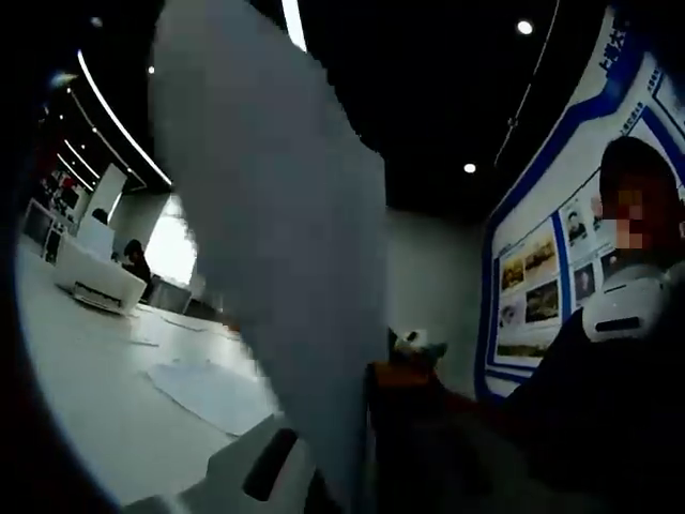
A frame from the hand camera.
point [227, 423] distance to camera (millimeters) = 233
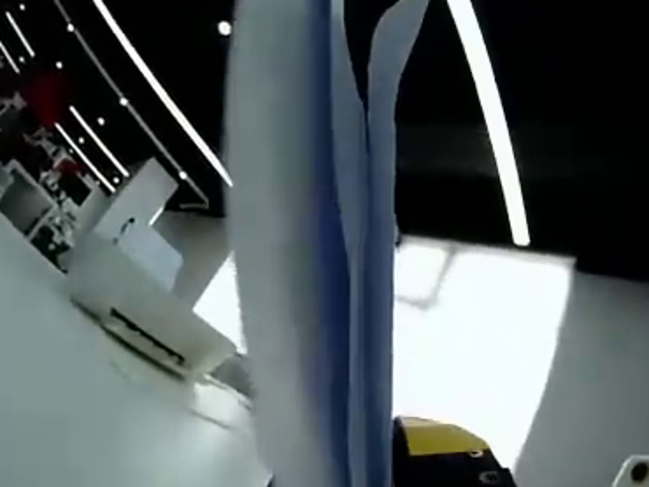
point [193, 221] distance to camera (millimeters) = 6056
